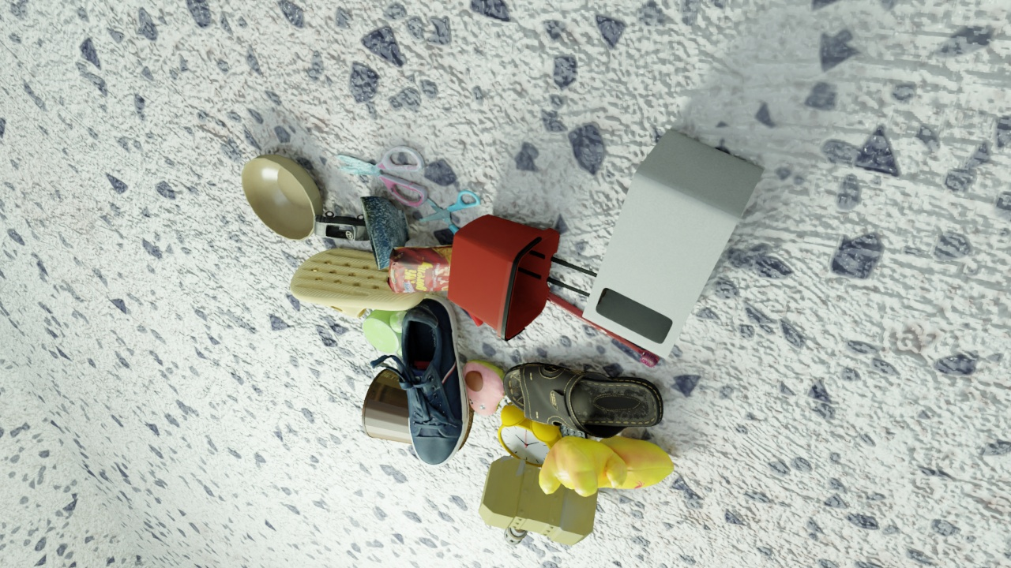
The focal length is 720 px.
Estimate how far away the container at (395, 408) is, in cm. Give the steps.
Edges: (365, 395), (464, 443)
Real size: about 20.0 cm
Apparent size = sqrt((464 - 365)^2 + (443 - 395)^2) = 110 px
Distance from the camera = focal length * real size / apparent size = 720 * 20.0 / 110 = 130.9 cm
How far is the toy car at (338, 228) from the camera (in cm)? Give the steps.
Edges: (314, 223), (367, 230)
Real size: about 8.5 cm
Apparent size = sqrt((367 - 314)^2 + (230 - 223)^2) = 53 px
Distance from the camera = focal length * real size / apparent size = 720 * 8.5 / 53 = 115.5 cm
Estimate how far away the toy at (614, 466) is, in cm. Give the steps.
Edges: (541, 466), (673, 466)
Real size: about 20.3 cm
Apparent size = 673 - 541 = 132 px
Distance from the camera = focal length * real size / apparent size = 720 * 20.3 / 132 = 110.7 cm
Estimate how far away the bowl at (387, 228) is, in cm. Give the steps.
Edges: (371, 196), (385, 268)
Real size: about 11.2 cm
Apparent size = sqrt((385 - 371)^2 + (268 - 196)^2) = 73 px
Distance from the camera = focal length * real size / apparent size = 720 * 11.2 / 73 = 110.5 cm
